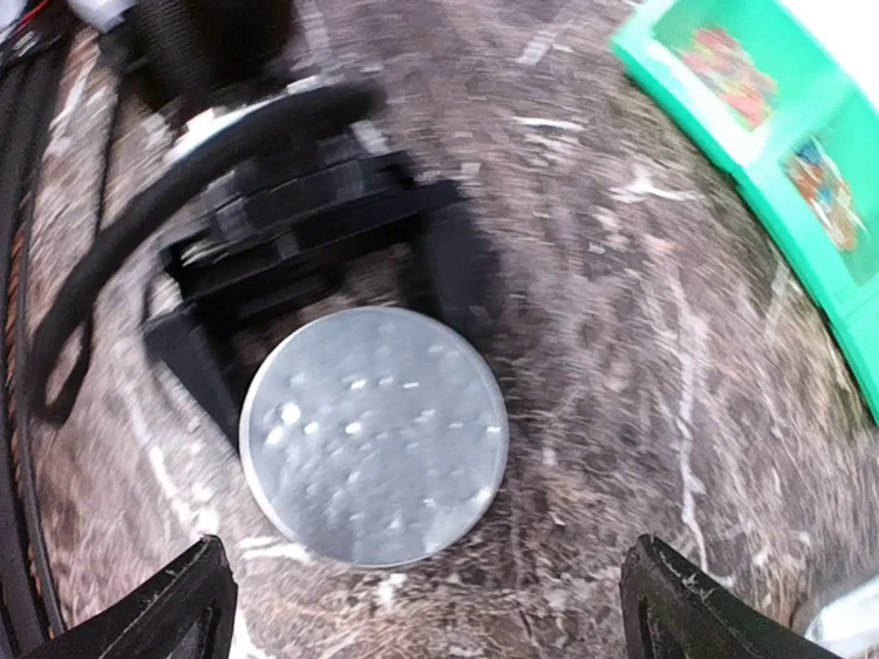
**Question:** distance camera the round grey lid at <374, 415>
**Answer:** It's 14.1cm away.

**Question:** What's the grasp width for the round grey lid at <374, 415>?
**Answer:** Looks like 8.3cm.

